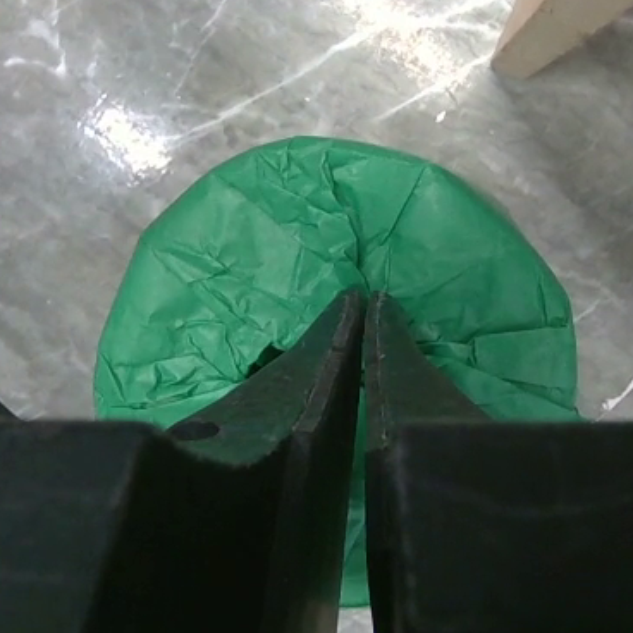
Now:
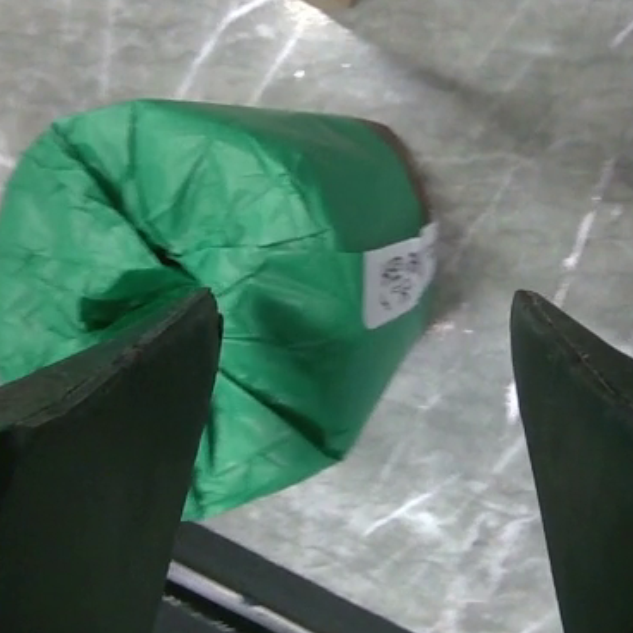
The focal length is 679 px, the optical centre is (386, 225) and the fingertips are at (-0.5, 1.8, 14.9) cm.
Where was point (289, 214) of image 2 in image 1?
[553, 364]
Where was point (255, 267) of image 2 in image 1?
[497, 395]
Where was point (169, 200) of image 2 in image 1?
[421, 287]
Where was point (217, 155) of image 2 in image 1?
[497, 266]
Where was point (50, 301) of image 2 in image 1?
[219, 327]
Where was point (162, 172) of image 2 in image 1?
[426, 255]
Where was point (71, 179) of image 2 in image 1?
[325, 223]
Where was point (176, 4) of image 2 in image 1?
out of view
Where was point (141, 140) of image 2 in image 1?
[417, 210]
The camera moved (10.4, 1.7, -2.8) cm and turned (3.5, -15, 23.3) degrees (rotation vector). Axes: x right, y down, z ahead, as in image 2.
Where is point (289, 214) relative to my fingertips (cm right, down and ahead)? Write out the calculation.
Same point in image 1: (553, 364)
Lens distortion: small
With the camera's turn undone = (553, 364) rotated by (-3.5, 15, -23.3) degrees = (817, 299)
Shift in x = 817 - 289 = 528 px
Pixels from centre = 817 - 386 = 431 px
Depth = (focal length * move right - pixels from centre * move ahead) / shift = (679 * 10.4 - 431 * (-2.8)) / 528 = (7061.6 - (-1206.8)) / 528 = 8268.4 / 528 = 15.7 cm
Right of the camera = (x - centre x) * depth / focal length = (289 - 386) * 15.7 / 679 = -2.2 cm
Down from the camera = (y - centre y) * depth / focal length = (214 - 225) * 15.7 / 679 = -0.3 cm
From the fingertips = (right, down, depth) - fingertips = (-2.2, -0.3, 15.7) - (-0.5, 1.8, 14.9) = (-1.7, -2.1, 0.8) cm
Between the fingers? no
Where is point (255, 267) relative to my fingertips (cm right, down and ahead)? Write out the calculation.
Same point in image 1: (497, 395)
Lens distortion: small
With the camera's turn undone = (497, 395) rotated by (-3.5, 15, -23.3) degrees = (767, 354)
Shift in x = 767 - 255 = 512 px
Pixels from centre = 767 - 386 = 381 px
Depth = (focal length * move right - pixels from centre * move ahead) / shift = (679 * 10.4 - 381 * (-2.8)) / 512 = (7061.6 - (-1066.8)) / 512 = 8128.4 / 512 = 15.9 cm
Right of the camera = (x - centre x) * depth / focal length = (255 - 386) * 15.9 / 679 = -3.1 cm
Down from the camera = (y - centre y) * depth / focal length = (267 - 225) * 15.9 / 679 = 1.0 cm
From the fingertips = (right, down, depth) - fingertips = (-3.1, 1.0, 15.9) - (-0.5, 1.8, 14.9) = (-2.6, -0.8, 1.0) cm
Between the fingers? maybe
